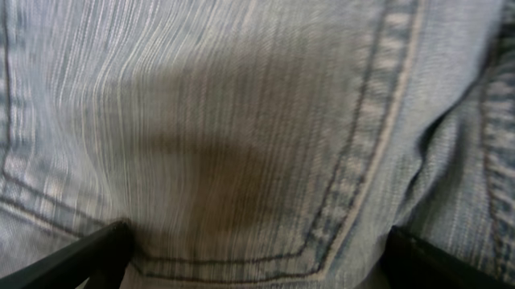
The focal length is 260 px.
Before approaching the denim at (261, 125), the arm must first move 2 mm right and 37 mm up.
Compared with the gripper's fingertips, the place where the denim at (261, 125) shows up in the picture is higher.
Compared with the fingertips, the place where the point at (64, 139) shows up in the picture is higher.
